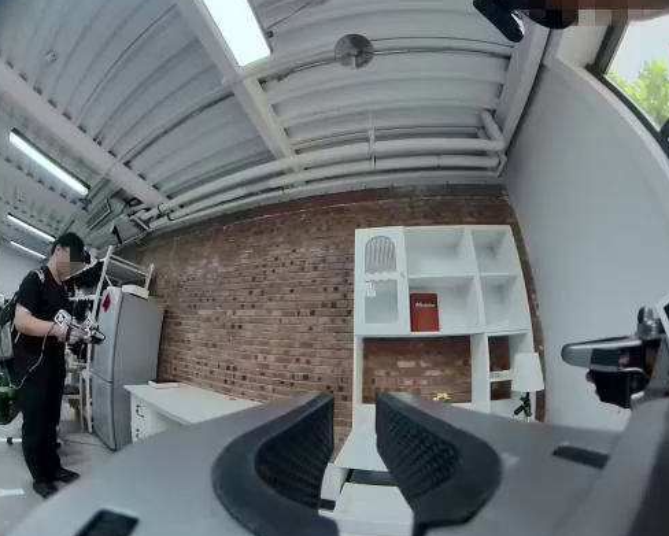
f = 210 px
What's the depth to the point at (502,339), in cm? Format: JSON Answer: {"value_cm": 104.1}
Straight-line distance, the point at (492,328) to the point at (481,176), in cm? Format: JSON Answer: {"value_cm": 139.6}
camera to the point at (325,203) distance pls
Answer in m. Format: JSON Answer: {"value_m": 1.871}
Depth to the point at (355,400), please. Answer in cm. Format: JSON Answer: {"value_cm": 96.0}
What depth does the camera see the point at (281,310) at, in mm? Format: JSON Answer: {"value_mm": 1590}
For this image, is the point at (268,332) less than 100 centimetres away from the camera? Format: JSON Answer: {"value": false}
